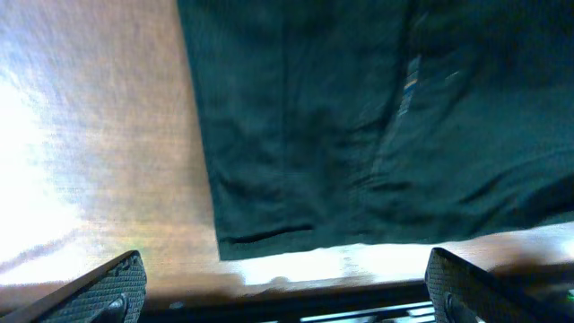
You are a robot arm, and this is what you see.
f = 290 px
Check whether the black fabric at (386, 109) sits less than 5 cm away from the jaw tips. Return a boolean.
false
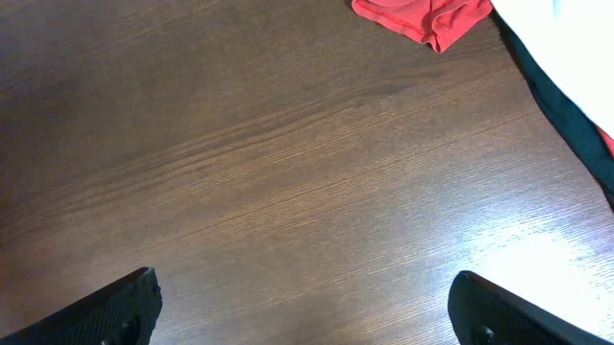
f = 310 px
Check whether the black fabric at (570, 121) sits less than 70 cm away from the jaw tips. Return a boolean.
true
